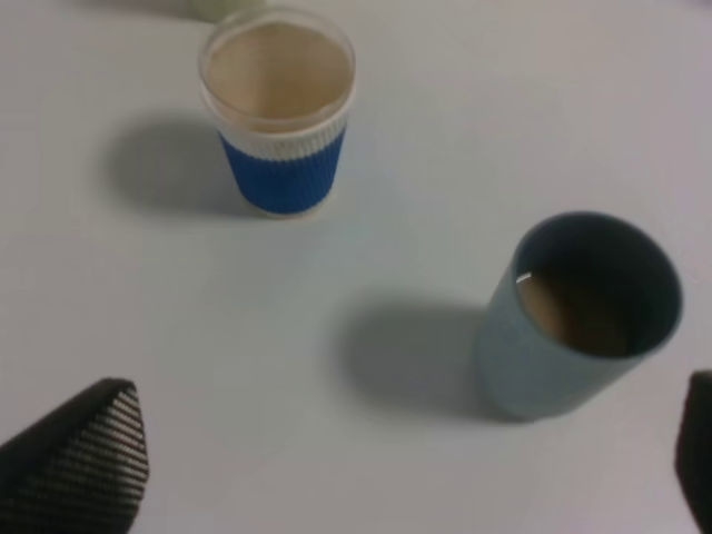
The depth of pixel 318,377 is 0.32m.
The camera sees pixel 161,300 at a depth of 0.33m.
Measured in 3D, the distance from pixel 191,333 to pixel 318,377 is 0.06m.
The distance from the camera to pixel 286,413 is 0.31m.
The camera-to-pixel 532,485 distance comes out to 0.30m.
